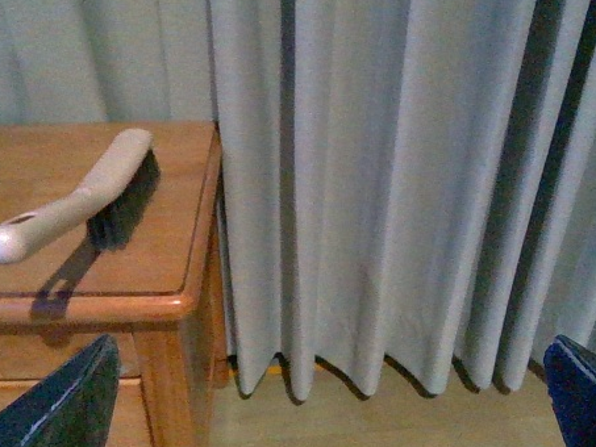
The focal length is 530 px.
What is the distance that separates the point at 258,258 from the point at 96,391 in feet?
2.565

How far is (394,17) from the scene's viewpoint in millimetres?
690

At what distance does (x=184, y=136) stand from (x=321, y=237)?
0.304m

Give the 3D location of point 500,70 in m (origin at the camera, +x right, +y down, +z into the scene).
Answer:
(0.267, -0.202, 0.699)

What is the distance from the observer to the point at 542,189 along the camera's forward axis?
0.846m

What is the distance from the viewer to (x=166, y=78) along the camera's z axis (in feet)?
2.361

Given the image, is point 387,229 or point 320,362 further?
point 320,362

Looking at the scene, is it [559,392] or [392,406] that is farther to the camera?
[392,406]

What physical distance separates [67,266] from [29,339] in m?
0.065

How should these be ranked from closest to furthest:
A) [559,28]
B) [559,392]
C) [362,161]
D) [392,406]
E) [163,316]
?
[559,392], [163,316], [559,28], [362,161], [392,406]

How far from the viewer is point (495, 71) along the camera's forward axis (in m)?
0.708

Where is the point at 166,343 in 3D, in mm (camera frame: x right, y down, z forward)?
(-108, 99, 425)

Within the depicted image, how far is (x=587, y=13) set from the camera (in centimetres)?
70.2

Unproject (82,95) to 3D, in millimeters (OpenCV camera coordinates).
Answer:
(-294, -174, 708)

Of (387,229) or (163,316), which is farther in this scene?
(387,229)

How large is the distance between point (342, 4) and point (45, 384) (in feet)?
2.265

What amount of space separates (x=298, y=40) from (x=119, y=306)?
0.434 m

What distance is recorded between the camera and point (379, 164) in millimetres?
806

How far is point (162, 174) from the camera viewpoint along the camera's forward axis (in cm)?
58.1

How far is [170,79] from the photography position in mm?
713

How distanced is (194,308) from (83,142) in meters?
0.347

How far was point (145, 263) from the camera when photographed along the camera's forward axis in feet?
1.408

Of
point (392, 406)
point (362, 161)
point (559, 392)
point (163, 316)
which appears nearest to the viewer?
point (559, 392)
